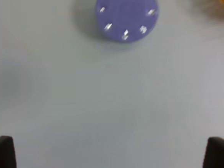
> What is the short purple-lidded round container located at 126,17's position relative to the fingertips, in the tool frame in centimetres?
2.8 centimetres right / 4.8 centimetres up / 21.1 centimetres forward
